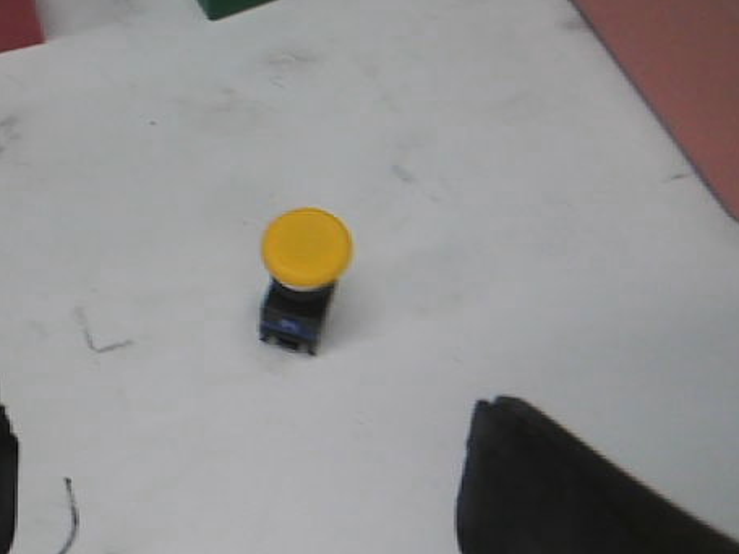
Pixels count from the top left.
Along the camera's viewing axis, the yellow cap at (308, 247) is 32.8 cm out.
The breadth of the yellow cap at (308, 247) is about 3.6 cm.
